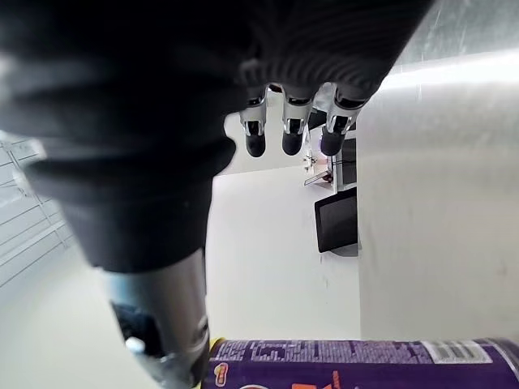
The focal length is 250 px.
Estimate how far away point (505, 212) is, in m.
0.172
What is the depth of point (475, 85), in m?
0.191
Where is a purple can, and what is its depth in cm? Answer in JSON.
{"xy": [480, 364], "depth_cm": 13.5}
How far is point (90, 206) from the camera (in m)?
0.052
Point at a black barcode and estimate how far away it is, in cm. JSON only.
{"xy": [467, 352], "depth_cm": 14.6}
